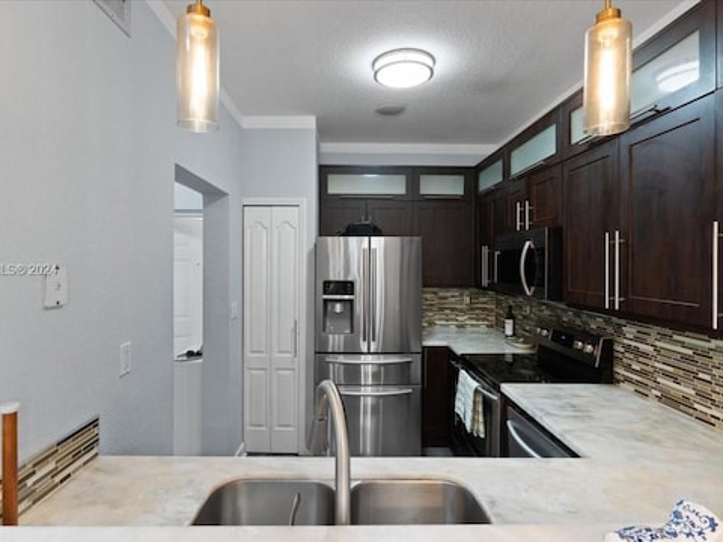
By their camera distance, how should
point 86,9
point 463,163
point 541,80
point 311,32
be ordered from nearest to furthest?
point 86,9 → point 311,32 → point 541,80 → point 463,163

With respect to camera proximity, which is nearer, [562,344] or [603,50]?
[603,50]

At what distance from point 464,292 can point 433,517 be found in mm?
3187

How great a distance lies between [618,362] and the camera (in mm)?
2434

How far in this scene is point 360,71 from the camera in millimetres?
2546

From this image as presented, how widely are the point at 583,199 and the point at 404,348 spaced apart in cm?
167

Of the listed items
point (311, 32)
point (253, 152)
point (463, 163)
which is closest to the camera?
point (311, 32)

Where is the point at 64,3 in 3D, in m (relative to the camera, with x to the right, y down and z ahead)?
(-0.83, -0.75, 1.23)

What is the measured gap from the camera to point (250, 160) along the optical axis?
347 cm

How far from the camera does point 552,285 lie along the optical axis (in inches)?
101

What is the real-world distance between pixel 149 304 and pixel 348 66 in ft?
5.41

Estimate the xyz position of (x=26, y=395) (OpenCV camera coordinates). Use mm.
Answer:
(-825, 306, 1079)

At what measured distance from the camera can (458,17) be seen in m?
1.99

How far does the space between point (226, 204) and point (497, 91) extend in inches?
76.2

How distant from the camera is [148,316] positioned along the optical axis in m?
1.77

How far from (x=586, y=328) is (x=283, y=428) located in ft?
7.40

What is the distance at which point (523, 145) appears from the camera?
10.4 ft

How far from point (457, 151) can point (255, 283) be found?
7.31 ft

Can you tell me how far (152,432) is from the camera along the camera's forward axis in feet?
5.92

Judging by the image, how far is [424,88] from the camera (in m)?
2.81

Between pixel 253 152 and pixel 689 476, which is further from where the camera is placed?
pixel 253 152

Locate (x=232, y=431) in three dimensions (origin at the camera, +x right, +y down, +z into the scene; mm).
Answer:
(-938, 1165, 3234)

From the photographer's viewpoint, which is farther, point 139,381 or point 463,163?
point 463,163
